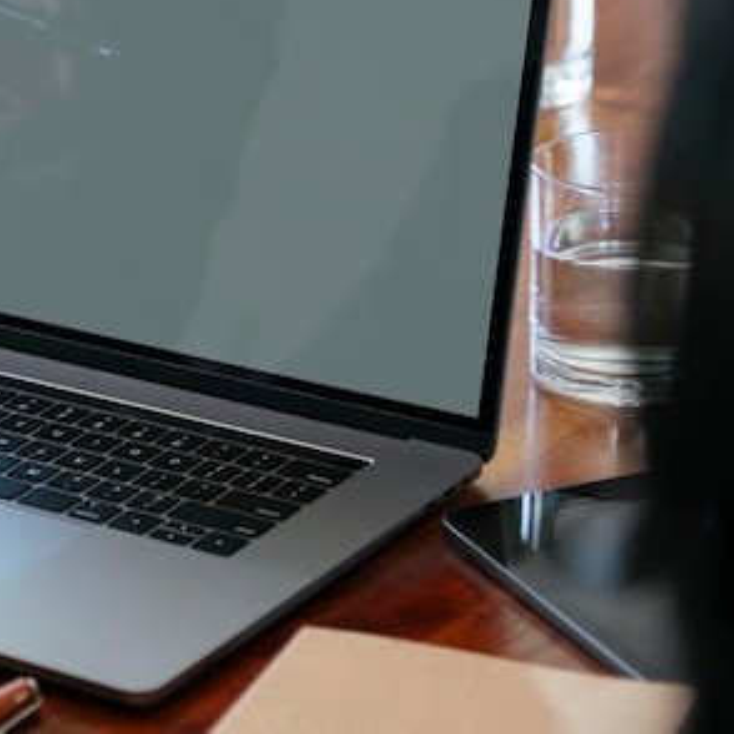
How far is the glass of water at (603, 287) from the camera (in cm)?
140.7
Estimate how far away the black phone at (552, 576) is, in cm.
128.9
